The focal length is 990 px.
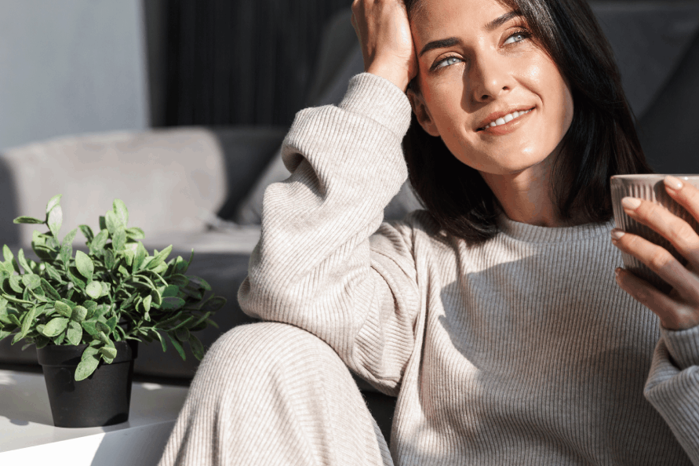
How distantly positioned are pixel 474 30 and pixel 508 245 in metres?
0.23

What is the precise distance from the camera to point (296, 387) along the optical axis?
92 centimetres

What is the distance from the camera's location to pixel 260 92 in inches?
174

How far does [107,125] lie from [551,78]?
230 cm

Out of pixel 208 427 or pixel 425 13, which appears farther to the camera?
pixel 425 13

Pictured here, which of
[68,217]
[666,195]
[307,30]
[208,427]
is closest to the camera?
[666,195]

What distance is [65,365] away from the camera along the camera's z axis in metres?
1.09

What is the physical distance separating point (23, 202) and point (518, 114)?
1380 millimetres

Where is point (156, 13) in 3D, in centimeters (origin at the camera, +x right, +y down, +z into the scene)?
(-92, -105, 485)

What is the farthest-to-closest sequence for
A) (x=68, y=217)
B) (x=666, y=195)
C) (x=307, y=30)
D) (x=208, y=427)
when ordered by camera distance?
(x=307, y=30) > (x=68, y=217) > (x=208, y=427) > (x=666, y=195)

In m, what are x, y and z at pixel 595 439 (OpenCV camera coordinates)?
(0.23, 0.20, 0.93)

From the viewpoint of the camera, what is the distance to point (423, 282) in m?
1.09

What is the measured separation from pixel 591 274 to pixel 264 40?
359cm

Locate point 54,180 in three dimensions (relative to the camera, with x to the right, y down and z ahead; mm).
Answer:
(-624, -110, 2152)

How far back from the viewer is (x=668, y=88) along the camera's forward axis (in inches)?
73.3

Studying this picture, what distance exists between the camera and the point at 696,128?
5.92 feet

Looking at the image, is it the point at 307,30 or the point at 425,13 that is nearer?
the point at 425,13

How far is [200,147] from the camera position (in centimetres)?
236

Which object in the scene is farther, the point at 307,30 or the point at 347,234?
the point at 307,30

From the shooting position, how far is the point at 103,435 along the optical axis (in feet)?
3.45

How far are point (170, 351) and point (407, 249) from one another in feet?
1.65

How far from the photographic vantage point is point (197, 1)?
4653mm

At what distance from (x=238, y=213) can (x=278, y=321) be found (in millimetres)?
1317
